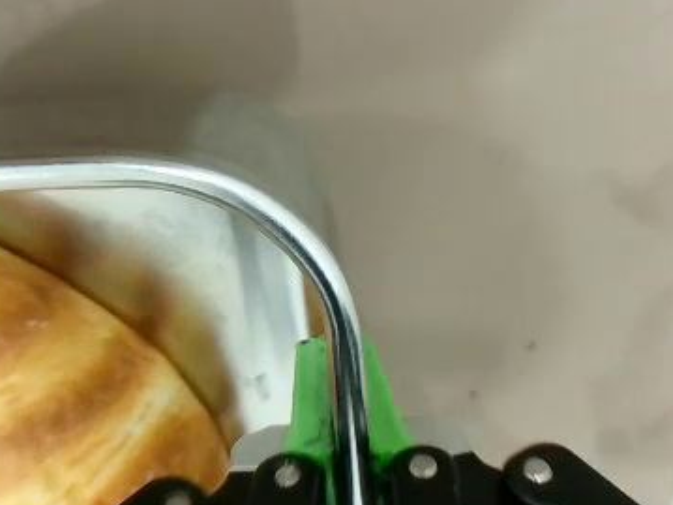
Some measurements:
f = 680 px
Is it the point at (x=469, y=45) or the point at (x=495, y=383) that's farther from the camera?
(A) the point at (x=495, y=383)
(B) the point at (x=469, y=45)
(A) the point at (x=495, y=383)
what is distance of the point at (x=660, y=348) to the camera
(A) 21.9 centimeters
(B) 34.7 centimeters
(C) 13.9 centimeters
(A) 21.9 centimeters
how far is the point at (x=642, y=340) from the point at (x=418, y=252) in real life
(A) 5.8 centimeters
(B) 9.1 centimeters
(B) 9.1 centimeters
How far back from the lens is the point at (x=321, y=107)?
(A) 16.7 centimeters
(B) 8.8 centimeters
(A) 16.7 centimeters
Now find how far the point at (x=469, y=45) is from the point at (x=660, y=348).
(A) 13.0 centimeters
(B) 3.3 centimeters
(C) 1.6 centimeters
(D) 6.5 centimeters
(A) 13.0 centimeters
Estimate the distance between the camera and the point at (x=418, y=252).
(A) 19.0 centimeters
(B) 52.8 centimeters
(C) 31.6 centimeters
(A) 19.0 centimeters
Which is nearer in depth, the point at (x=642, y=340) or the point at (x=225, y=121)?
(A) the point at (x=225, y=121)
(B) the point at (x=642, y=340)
(A) the point at (x=225, y=121)
